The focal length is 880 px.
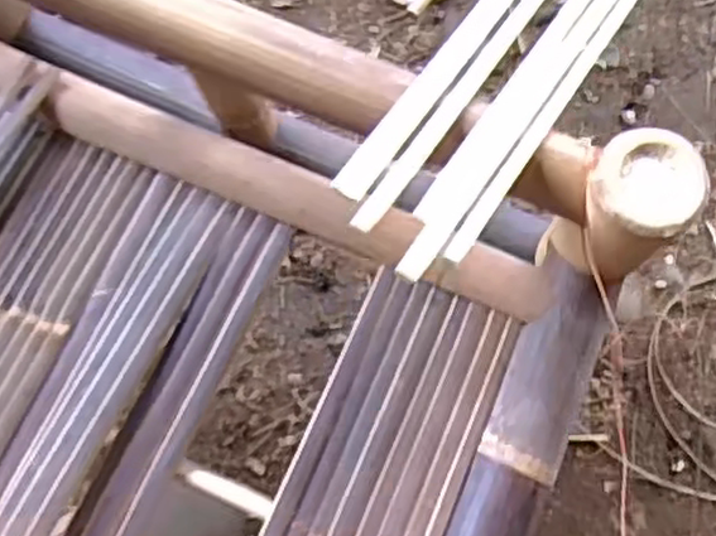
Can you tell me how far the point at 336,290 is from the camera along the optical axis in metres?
1.09

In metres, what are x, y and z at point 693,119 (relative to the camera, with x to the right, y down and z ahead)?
(0.429, -0.190, 1.079)

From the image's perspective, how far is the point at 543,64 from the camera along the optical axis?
66.4cm

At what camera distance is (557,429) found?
2.308 feet

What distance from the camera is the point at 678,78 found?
109.2 cm

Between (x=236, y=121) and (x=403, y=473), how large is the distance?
0.34m

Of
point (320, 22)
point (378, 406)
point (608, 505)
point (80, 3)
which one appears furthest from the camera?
point (320, 22)

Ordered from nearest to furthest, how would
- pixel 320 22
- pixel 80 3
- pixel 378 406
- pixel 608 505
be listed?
1. pixel 80 3
2. pixel 378 406
3. pixel 608 505
4. pixel 320 22

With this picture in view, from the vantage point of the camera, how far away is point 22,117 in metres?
0.79

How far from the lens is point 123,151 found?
77.3 cm

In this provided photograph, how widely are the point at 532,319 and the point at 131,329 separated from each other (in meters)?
0.33

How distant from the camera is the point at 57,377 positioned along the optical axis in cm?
73.6

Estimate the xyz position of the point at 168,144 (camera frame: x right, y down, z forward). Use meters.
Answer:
(-0.161, -0.107, 0.768)

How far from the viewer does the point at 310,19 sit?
1.14m

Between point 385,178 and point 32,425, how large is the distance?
1.188 feet

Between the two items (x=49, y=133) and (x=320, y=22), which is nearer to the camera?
(x=49, y=133)

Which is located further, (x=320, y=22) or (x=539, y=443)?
(x=320, y=22)

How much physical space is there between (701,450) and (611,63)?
1.625 ft

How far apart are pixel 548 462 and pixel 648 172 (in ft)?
0.83

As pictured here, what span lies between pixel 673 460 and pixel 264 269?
563mm

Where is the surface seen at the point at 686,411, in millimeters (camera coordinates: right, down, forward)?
(390, 171, 1021)

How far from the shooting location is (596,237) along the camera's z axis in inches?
23.85
